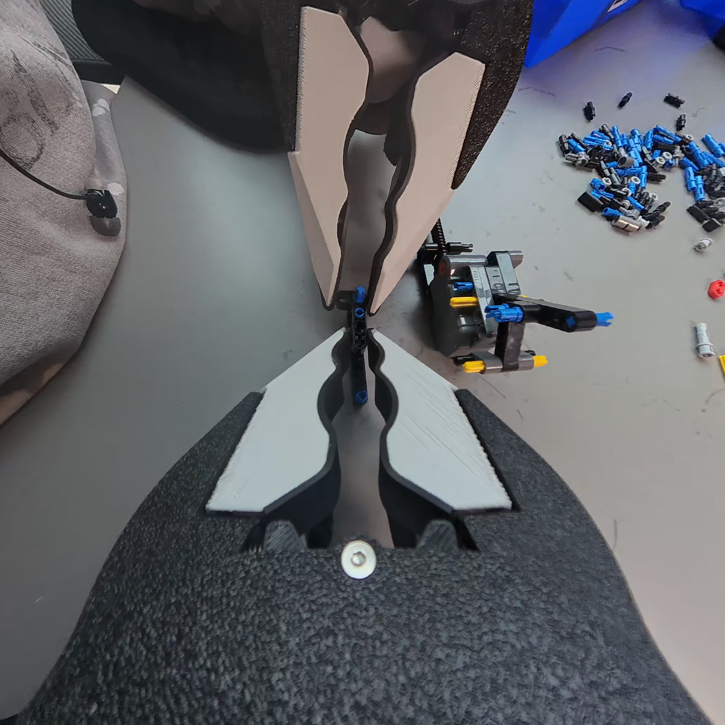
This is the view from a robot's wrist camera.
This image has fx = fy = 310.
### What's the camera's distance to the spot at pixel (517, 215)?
About 219 mm.

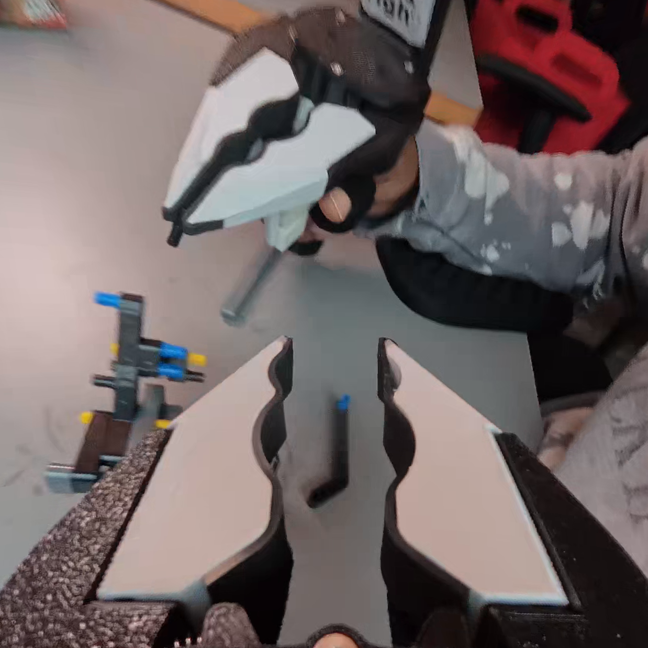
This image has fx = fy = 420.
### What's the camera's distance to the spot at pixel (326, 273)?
About 336 mm.

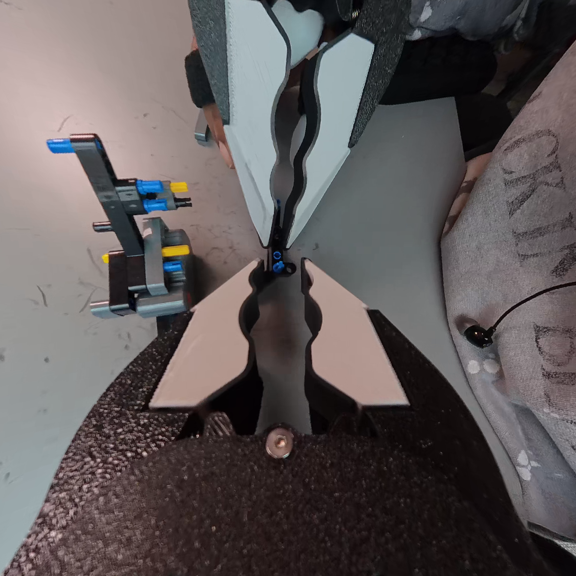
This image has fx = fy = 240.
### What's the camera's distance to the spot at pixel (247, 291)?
About 106 mm.

